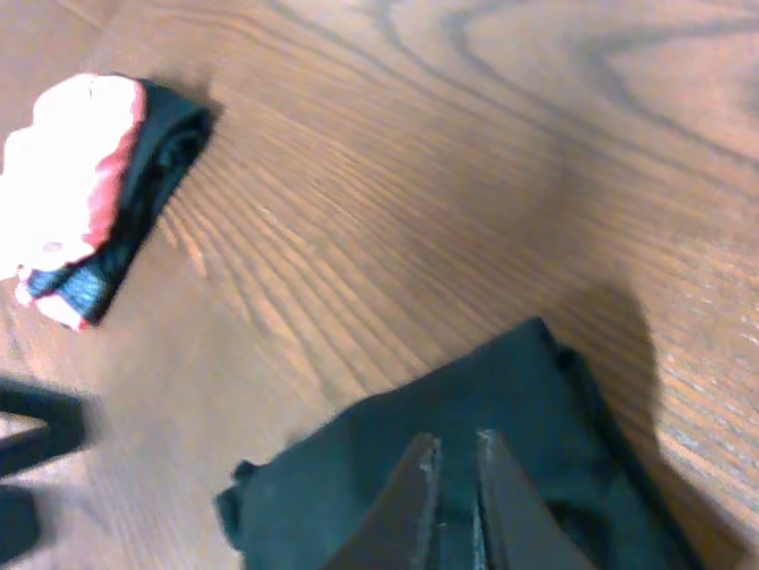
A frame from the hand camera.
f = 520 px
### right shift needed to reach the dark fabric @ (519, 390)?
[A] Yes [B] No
[A] Yes

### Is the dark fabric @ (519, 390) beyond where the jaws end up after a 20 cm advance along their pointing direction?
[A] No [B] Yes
[A] No

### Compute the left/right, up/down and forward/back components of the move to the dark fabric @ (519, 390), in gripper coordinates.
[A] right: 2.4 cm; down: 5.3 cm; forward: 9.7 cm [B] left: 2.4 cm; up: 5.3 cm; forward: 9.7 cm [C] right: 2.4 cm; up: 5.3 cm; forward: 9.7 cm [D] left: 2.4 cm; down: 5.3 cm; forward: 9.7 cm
[A] right: 2.4 cm; down: 5.3 cm; forward: 9.7 cm

